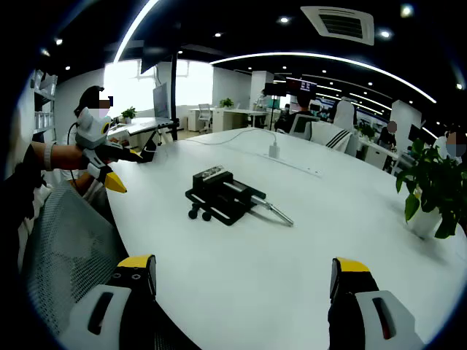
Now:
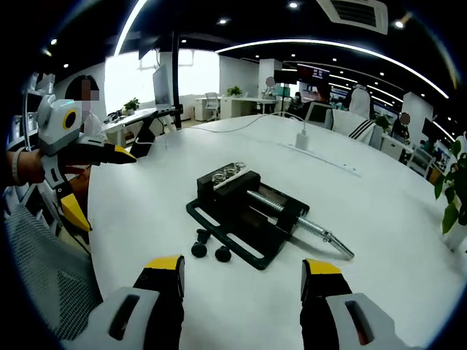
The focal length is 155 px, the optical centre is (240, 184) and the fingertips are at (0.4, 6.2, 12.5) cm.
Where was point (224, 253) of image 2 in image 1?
[207, 215]
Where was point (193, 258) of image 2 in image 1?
[189, 219]
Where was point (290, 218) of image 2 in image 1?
[246, 196]
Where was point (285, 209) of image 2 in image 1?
[244, 191]
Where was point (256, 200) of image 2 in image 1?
[228, 187]
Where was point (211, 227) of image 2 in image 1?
[200, 203]
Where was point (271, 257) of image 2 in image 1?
[235, 219]
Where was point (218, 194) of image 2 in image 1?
[205, 183]
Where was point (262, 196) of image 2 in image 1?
[232, 185]
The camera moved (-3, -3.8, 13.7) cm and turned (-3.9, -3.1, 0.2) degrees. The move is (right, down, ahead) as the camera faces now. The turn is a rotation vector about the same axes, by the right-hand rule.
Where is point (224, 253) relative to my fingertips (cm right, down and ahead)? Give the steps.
In image 1: (207, 215)
Lens distortion: too large to triangulate
Depth ≈ 16.2 cm
Right of the camera ≈ -1.8 cm
Down from the camera ≈ 7.8 cm
From the fingertips = (right, down, depth) - fingertips = (-1.8, 7.8, 16.2) - (0.4, 6.2, 12.5) = (-2.2, 1.6, 3.7) cm
Between the fingers? no
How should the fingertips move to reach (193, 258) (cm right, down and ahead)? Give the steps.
In image 1: (189, 219)
Lens distortion: too large to triangulate
Depth ≈ 16.3 cm
Right of the camera ≈ -5.5 cm
Down from the camera ≈ 8.7 cm
From the fingertips = (right, down, depth) - fingertips = (-5.5, 8.7, 16.3) - (0.4, 6.2, 12.5) = (-5.9, 2.5, 3.8) cm
Between the fingers? no
